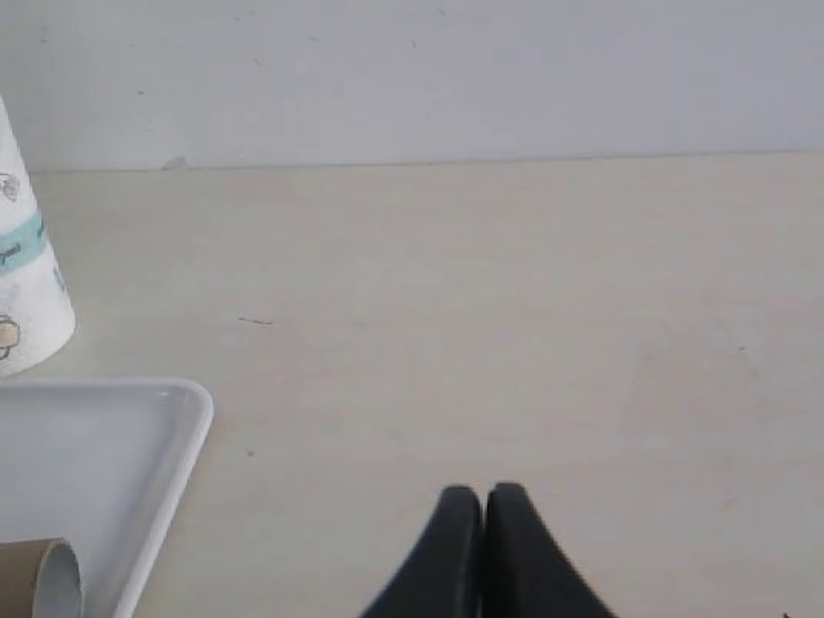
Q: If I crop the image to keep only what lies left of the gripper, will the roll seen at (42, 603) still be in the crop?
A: yes
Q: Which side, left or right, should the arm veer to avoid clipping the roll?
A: right
